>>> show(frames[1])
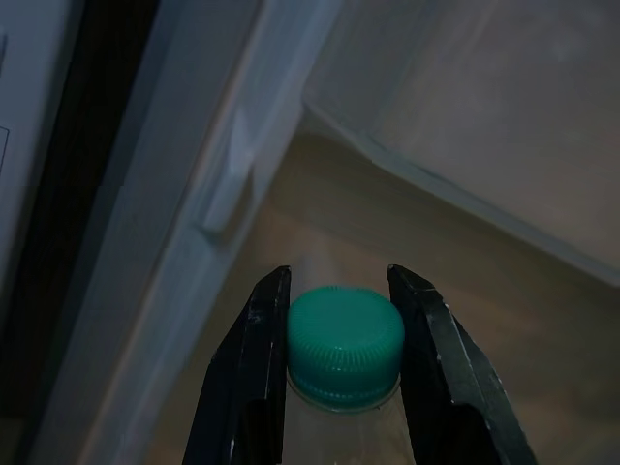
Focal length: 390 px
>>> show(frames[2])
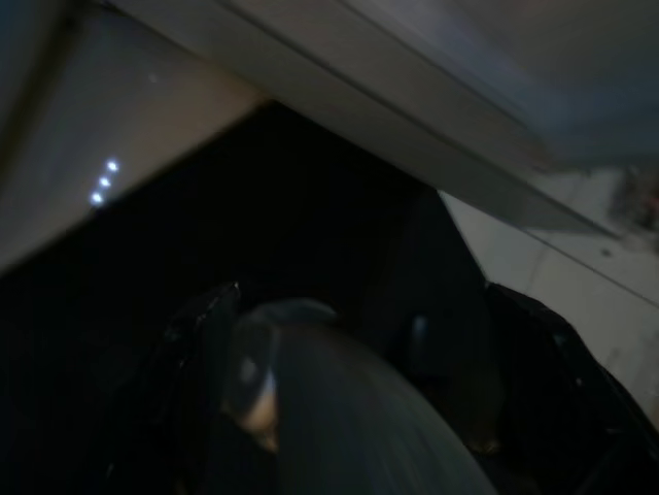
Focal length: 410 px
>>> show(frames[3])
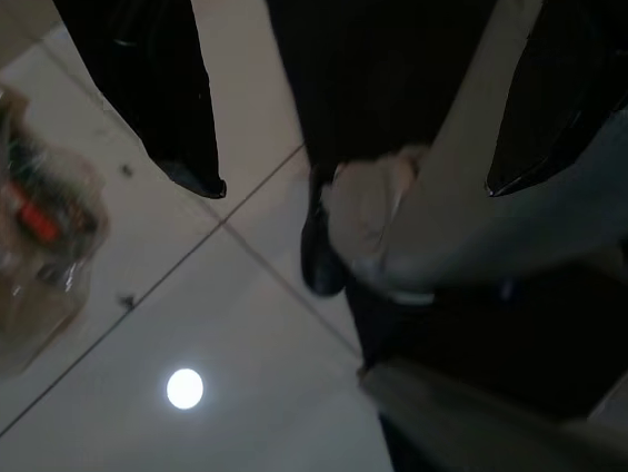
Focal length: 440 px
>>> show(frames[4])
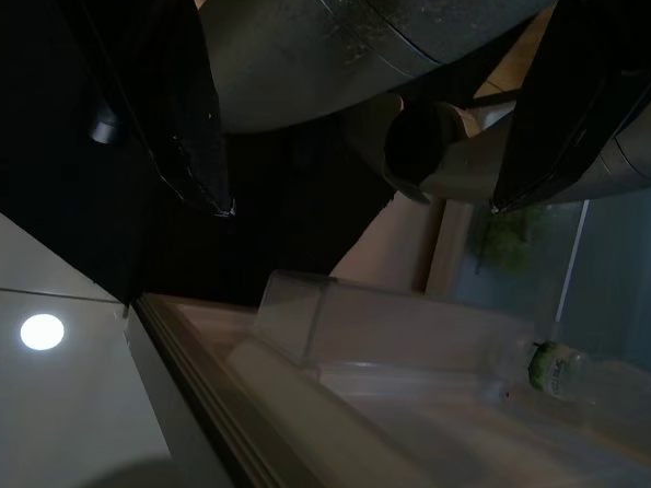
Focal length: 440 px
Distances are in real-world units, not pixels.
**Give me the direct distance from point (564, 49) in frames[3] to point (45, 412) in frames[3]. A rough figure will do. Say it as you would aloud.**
Seventy-one centimetres.

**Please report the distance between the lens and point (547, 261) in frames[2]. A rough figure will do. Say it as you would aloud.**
Eighty-eight centimetres.

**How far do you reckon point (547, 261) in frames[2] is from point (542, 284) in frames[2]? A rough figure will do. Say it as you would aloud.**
Five centimetres.

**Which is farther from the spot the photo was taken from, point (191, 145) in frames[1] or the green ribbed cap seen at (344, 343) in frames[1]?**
Point (191, 145) in frames[1].

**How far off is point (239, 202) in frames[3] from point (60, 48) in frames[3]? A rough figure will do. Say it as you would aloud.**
Thirty-three centimetres.

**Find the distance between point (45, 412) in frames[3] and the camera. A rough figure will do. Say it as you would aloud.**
Fifty-nine centimetres.

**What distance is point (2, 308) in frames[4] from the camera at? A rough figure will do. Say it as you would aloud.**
Sixty-one centimetres.

